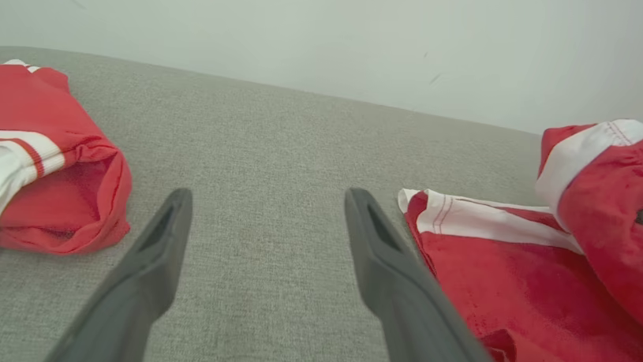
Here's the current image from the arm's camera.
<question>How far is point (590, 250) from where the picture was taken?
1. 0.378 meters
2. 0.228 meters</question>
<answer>2.</answer>
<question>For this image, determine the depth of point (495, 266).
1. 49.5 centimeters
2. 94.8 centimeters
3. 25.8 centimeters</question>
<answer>3.</answer>
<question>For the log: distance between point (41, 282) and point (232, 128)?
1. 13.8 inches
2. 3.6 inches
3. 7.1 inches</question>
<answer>3.</answer>
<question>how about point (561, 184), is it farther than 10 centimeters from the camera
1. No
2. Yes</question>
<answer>2.</answer>
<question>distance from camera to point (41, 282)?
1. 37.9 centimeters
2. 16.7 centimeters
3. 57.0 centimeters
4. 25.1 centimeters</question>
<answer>2.</answer>
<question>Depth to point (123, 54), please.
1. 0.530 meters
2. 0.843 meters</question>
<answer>1.</answer>
